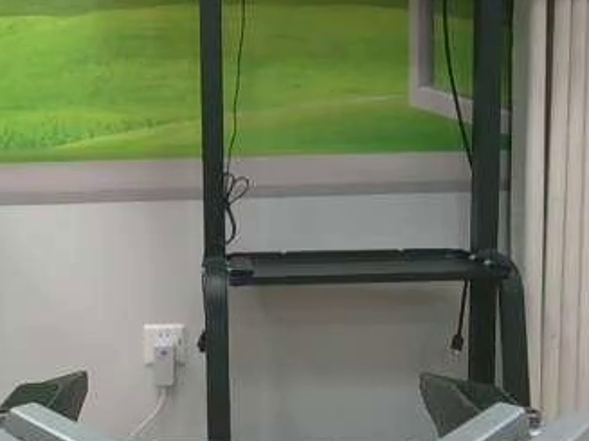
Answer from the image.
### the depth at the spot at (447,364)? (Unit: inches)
~61.1in.

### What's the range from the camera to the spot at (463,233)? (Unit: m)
~1.522m.

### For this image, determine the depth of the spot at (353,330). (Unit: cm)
~150.8cm.

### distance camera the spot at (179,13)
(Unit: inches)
~54.0in.

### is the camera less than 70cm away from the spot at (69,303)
No.

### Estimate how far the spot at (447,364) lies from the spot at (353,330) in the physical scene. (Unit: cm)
~22.1cm.

